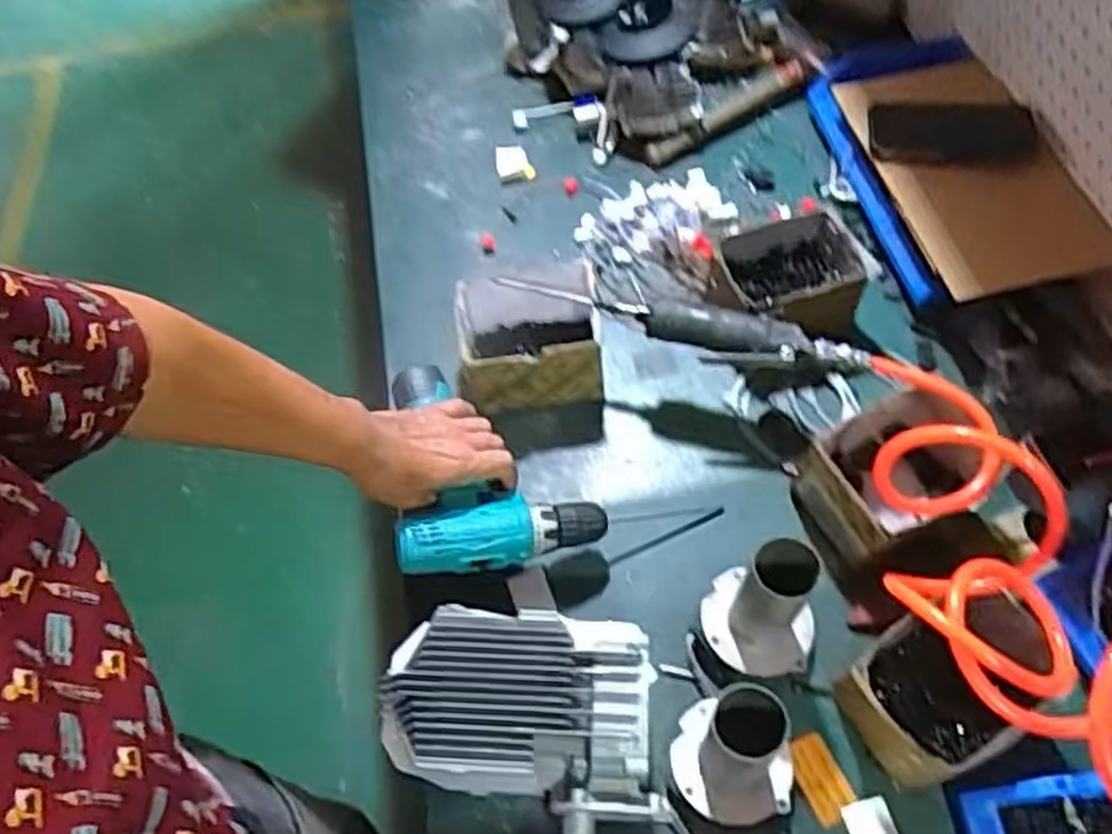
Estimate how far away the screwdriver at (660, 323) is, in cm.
80.8
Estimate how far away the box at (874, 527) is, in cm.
74.5
